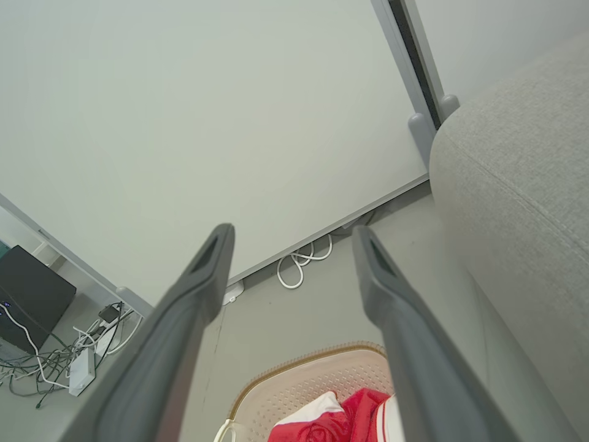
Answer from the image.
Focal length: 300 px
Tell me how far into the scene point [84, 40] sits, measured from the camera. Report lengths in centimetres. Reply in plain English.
From where the picture was taken, point [84, 40] is about 56.4 cm away.
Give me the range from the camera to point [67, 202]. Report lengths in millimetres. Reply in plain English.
The camera is separated from point [67, 202] by 745 mm.
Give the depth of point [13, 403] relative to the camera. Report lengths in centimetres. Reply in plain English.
Seen from the camera, point [13, 403] lies at a depth of 128.7 cm.
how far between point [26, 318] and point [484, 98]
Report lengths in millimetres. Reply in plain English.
Straight-line distance, point [26, 318] to point [484, 98]: 2203 mm.
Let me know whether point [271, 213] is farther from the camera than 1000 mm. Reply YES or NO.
NO
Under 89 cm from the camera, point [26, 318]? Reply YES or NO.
NO
